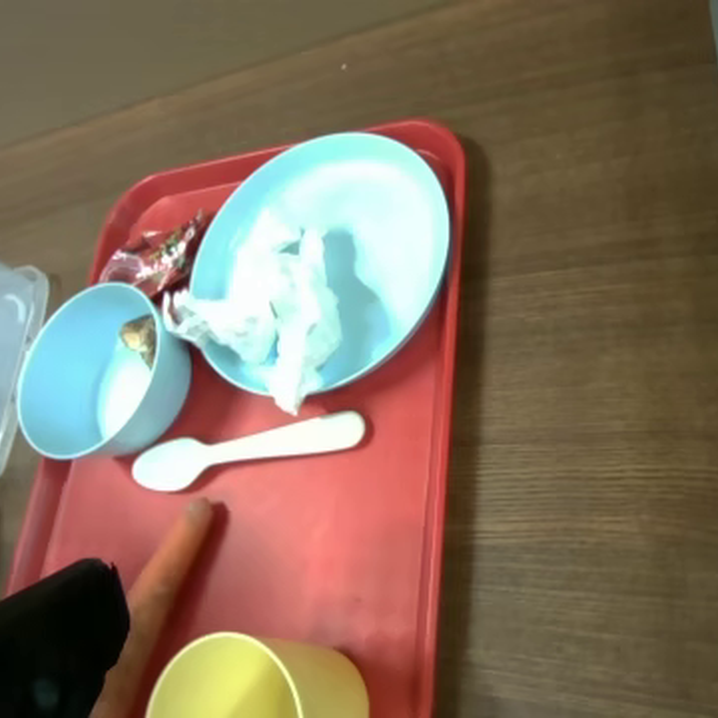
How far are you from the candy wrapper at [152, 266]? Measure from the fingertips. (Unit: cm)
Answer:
43.7
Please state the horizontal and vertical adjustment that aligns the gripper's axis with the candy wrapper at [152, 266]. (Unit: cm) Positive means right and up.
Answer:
-20.0, -6.4
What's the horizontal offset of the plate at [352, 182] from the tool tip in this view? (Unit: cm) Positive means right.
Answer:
-5.0
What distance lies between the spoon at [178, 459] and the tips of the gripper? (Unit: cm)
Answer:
34.3
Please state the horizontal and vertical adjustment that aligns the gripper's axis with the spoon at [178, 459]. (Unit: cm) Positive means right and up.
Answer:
-15.3, -15.3
